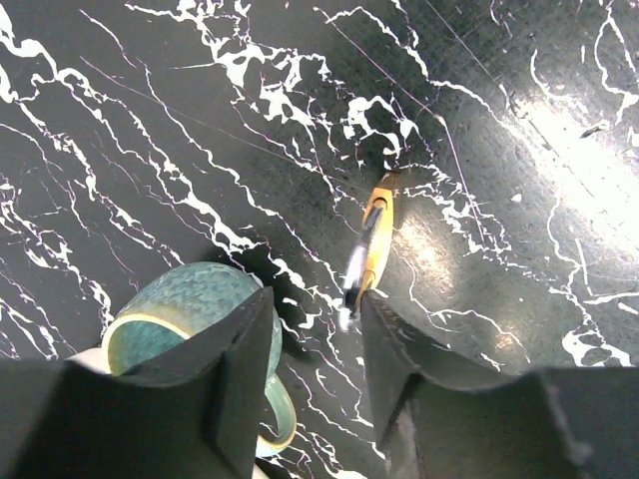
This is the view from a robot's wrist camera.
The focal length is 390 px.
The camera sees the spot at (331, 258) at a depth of 26.7 cm.
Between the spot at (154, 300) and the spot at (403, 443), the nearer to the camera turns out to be the spot at (403, 443).
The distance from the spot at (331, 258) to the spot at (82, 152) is 21.7 cm.
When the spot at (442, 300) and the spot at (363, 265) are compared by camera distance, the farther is the spot at (442, 300).
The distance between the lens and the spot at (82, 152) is 30.5 cm.
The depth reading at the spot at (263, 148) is 25.6 cm.
